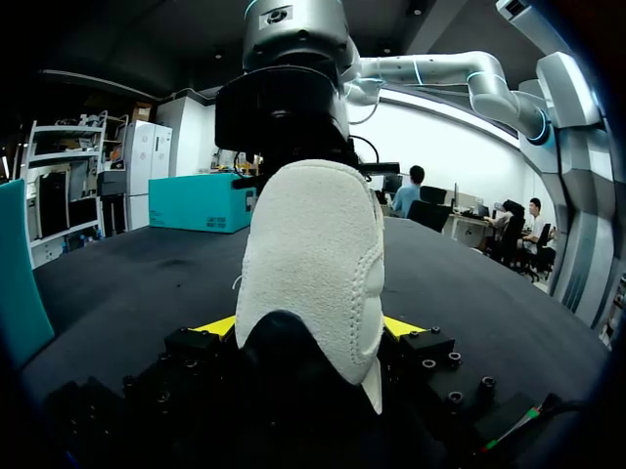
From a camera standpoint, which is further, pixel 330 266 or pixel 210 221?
pixel 210 221

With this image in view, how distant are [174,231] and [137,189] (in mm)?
2734

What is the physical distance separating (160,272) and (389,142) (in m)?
3.403

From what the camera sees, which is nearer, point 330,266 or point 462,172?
point 330,266

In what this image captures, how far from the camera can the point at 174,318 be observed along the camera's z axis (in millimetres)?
146

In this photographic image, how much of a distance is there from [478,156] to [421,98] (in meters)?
1.629

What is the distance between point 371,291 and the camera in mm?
72

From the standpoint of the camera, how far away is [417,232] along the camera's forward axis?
0.650m

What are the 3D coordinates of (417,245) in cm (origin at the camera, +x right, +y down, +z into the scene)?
(26.2, 1.6, 46.4)

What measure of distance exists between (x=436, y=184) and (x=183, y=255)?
3.606 m

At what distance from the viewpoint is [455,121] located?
2.617 m

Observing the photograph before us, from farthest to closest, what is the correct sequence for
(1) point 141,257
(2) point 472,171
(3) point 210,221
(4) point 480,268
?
1. (2) point 472,171
2. (3) point 210,221
3. (4) point 480,268
4. (1) point 141,257

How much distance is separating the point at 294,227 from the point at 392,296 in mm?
192

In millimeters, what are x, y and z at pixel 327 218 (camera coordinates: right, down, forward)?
(6, -7, 72)

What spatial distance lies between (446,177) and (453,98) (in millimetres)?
1425

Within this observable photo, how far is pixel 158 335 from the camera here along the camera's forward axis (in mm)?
119

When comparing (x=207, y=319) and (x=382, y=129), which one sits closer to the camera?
(x=207, y=319)

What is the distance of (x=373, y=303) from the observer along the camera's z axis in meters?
0.073

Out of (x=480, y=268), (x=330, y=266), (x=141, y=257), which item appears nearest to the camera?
(x=330, y=266)

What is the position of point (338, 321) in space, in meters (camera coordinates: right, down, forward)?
(0.009, 0.027, 0.064)

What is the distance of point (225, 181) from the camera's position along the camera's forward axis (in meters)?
0.422

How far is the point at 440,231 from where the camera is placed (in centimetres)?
183.4

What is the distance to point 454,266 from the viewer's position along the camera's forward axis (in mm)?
323
